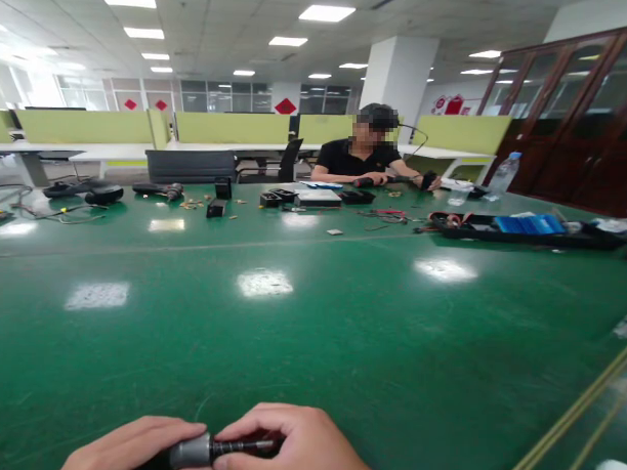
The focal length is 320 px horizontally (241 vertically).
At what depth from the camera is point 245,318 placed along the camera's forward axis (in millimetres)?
480

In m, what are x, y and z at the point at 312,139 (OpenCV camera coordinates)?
(-0.056, -1.440, 3.882)

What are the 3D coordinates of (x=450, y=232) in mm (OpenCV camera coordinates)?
(365, -4, 969)

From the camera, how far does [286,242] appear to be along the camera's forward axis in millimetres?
816

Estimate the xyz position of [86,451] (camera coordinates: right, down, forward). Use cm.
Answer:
(-15.8, 20.3, 18.0)

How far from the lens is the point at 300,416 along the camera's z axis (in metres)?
0.249

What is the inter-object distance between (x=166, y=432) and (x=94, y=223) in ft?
2.912

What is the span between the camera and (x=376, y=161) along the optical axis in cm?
184.3

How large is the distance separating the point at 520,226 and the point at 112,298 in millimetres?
1035

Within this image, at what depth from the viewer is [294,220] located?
100.9 centimetres

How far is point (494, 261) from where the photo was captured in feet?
2.630

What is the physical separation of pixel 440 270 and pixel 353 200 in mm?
586

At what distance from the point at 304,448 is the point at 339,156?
178.4cm

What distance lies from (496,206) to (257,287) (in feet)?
3.910

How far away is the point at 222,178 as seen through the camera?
46.61 inches

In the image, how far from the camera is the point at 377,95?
19.800 feet

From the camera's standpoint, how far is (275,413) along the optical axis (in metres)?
0.251
